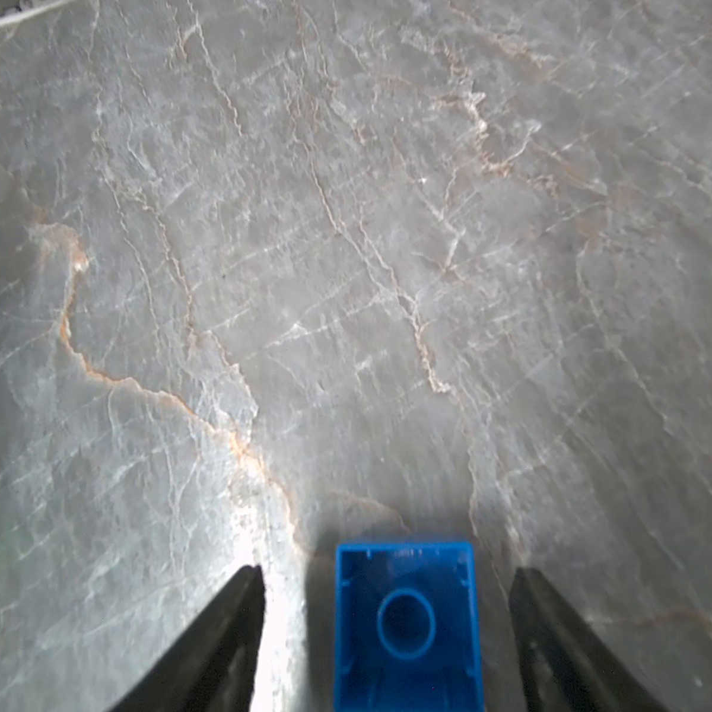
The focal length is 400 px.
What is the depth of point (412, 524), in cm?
11.3
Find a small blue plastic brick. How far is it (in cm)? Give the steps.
Position in the image: (408, 651)
Edge pixels: (336, 627), (477, 627)
Apparent size = 477 - 336 = 141 px
Real size ≈ 3.1 cm
Depth = focal length × real size / apparent size = 400 × 3.1 / 141 = 8.8 cm
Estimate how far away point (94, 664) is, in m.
0.112
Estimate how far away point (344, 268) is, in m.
0.139
